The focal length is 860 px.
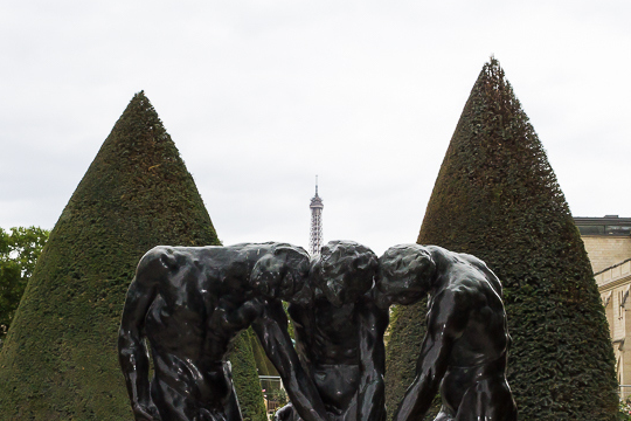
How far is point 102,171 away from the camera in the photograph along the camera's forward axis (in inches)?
293

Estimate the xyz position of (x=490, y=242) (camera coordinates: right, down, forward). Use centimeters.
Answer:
(145, 27, 715)

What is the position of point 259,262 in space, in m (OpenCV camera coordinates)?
(-0.28, 0.26, 4.29)

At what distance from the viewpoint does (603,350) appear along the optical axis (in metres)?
6.92

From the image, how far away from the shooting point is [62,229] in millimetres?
7296

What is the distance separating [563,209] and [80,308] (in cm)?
407

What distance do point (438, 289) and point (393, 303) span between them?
24 cm

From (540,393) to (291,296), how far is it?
3274 millimetres

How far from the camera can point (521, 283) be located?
6986 millimetres

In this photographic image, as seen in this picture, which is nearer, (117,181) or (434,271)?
(434,271)

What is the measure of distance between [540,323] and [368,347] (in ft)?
10.0

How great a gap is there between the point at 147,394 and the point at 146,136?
365cm

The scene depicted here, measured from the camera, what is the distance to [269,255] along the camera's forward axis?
4.31 m

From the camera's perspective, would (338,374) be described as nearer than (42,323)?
Yes

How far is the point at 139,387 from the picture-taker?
437 centimetres

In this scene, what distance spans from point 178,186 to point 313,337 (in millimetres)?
3425

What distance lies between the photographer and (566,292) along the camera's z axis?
6.94 metres

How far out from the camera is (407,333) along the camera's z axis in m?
7.34

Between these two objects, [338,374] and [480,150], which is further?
[480,150]

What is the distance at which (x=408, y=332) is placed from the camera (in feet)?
24.1

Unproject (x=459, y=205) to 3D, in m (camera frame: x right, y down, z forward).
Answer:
(1.23, -0.04, 7.34)
